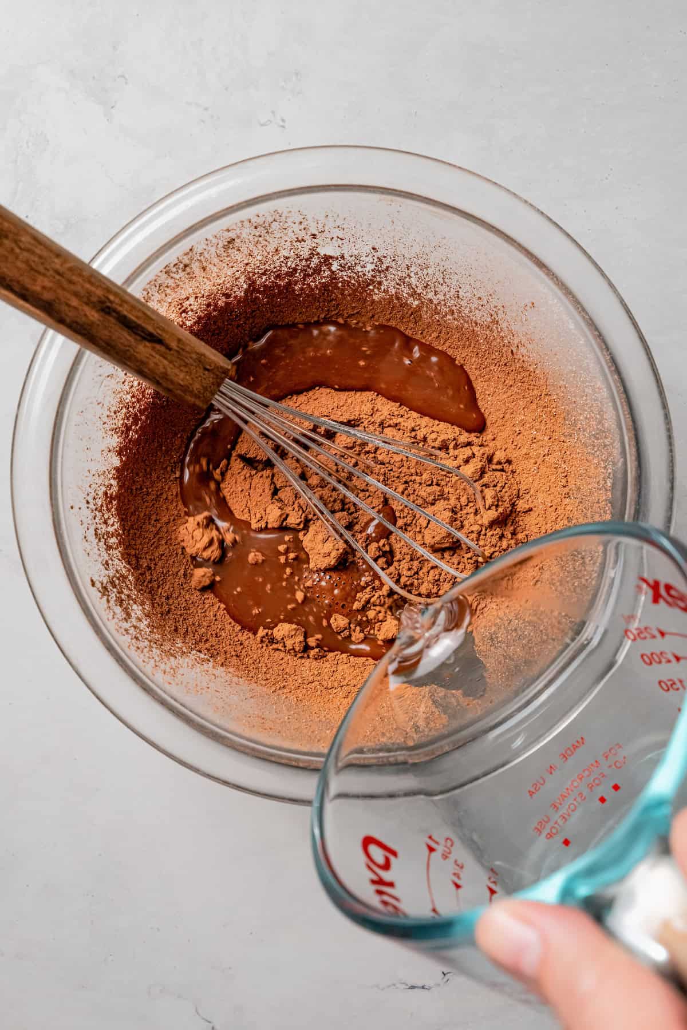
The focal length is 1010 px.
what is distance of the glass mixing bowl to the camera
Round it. 39 cm
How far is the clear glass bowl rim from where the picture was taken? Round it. 39 cm
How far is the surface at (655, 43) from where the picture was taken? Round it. 41 cm
